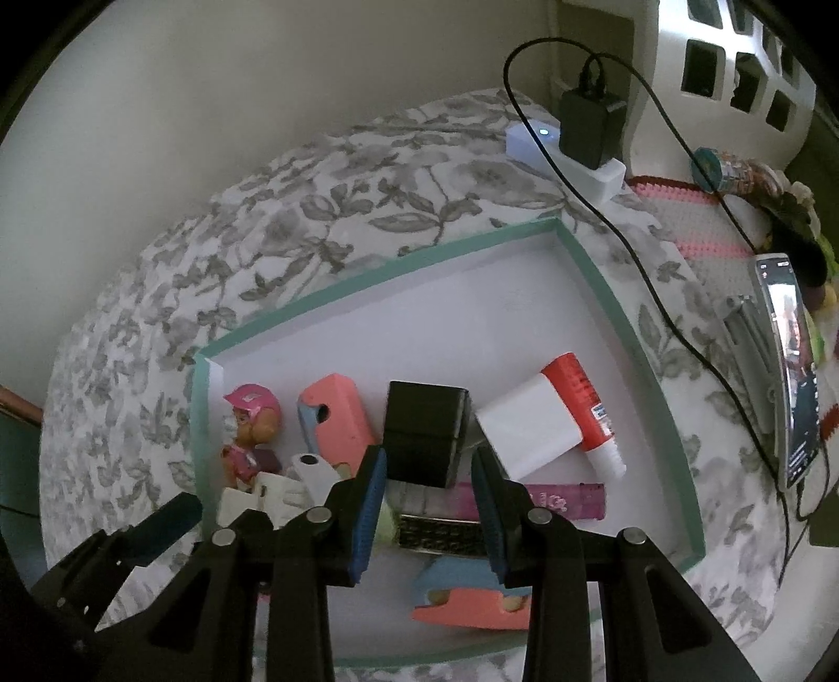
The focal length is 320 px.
From this photo, how wide is the black block at (x=426, y=420), in cm?
4.1

between the tray at (x=473, y=313) and the black block at (x=426, y=420) which is further from camera
tray

